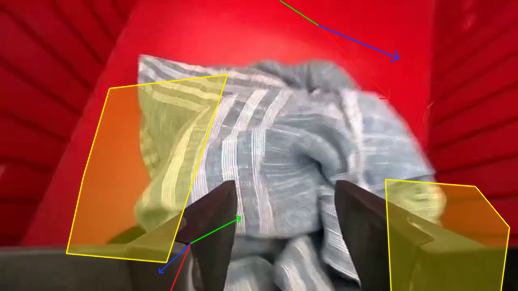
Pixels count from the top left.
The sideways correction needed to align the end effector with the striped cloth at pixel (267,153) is 0.6 centimeters left.
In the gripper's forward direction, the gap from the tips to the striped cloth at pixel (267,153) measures 5.8 centimeters.
